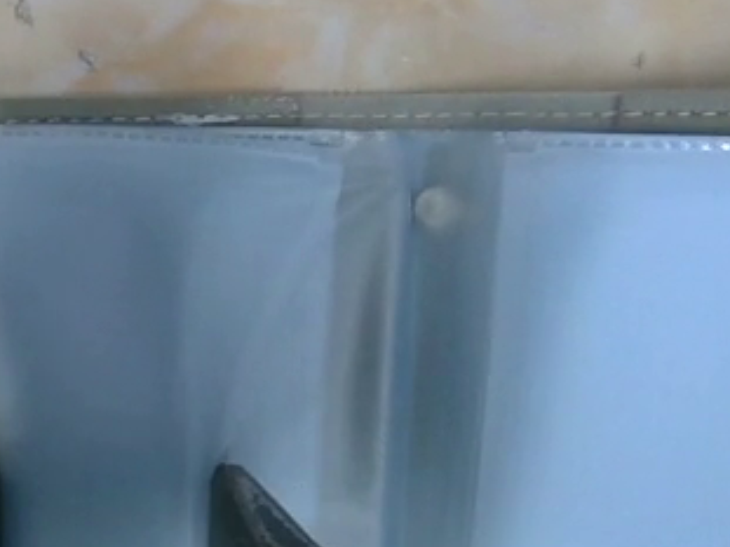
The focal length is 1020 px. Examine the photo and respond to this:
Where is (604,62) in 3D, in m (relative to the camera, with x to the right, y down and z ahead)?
(0.032, -0.030, 0.157)

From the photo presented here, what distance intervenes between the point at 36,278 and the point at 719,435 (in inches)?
3.86

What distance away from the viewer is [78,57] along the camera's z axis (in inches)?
5.58

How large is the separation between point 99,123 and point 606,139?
0.069 meters

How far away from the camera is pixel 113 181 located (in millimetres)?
134

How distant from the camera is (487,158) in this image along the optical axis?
0.146 m

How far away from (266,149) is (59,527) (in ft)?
0.202

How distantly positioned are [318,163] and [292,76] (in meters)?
0.015

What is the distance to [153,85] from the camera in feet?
0.474

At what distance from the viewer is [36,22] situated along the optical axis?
140mm

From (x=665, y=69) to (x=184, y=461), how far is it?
88 mm

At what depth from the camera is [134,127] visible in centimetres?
13.7

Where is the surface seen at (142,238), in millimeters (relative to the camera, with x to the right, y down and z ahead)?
(-30, -5, 135)

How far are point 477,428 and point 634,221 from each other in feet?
0.114

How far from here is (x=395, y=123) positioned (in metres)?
0.151

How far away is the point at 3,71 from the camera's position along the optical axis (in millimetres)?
140

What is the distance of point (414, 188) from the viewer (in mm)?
147

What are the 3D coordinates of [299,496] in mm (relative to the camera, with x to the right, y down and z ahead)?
(-10, 32, 148)
